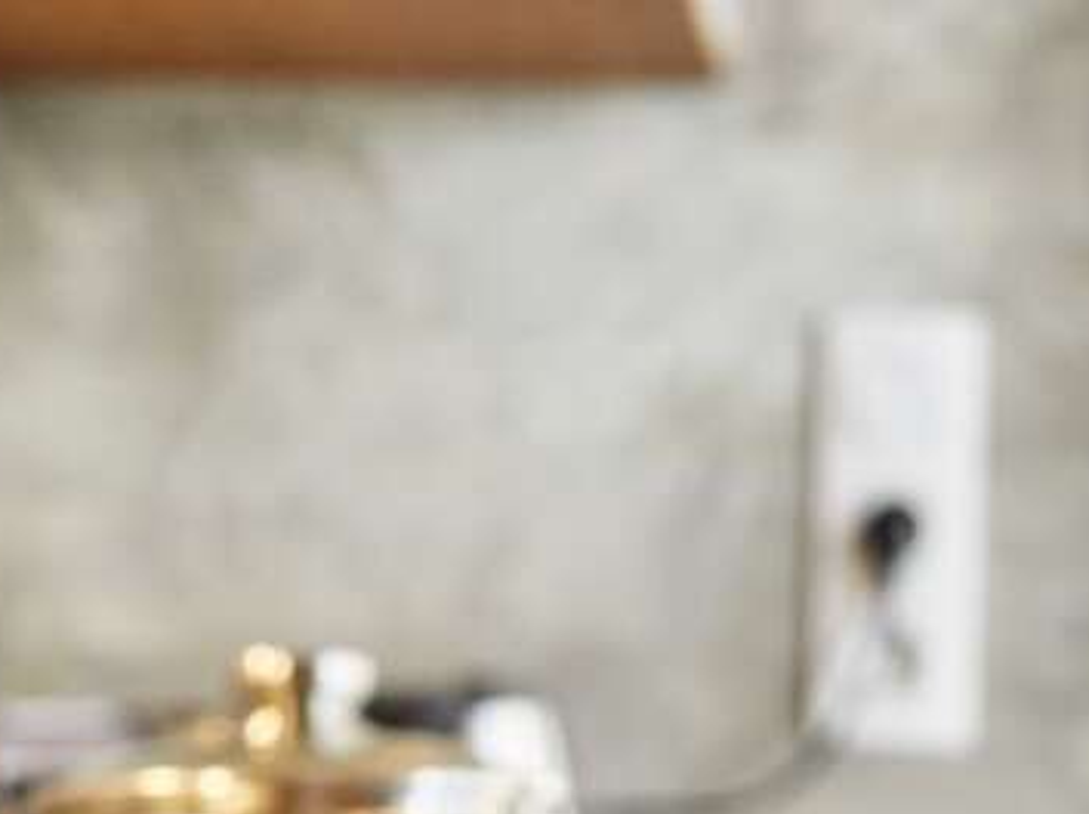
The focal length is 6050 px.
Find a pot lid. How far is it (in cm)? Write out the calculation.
Position in the image: (300, 763)
Opposite edges: (53, 787), (535, 787)
Span in the image = 535 - 53 = 482 px
Actual span: about 19.4 cm
Depth = focal length * actual span / span in the image = 6050 * 19.4 / 482 = 243.5 cm
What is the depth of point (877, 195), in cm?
318.2
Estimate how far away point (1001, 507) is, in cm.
318.3
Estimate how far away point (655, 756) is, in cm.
321.5
